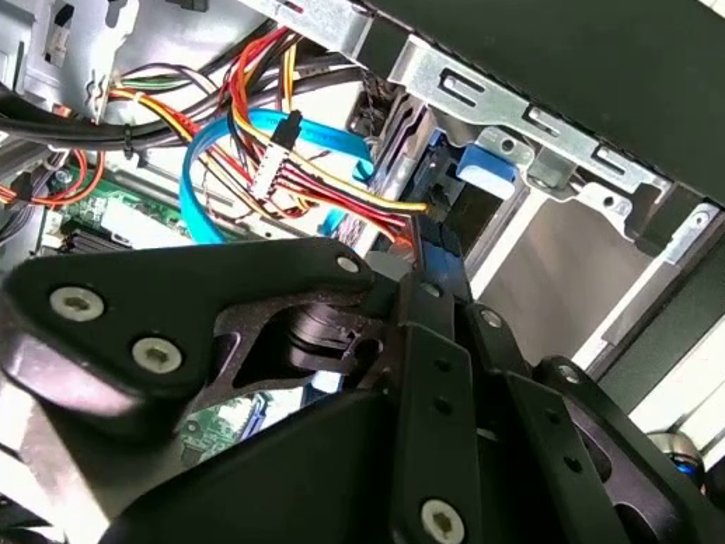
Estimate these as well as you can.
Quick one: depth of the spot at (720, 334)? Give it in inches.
14.7 in

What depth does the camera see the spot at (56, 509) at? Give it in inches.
2.8 in

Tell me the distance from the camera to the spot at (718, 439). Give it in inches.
16.0 in

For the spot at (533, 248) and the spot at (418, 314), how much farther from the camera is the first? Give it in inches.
7.3 in

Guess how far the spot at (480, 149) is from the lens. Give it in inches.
6.2 in

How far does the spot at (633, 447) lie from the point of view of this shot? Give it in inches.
4.0 in

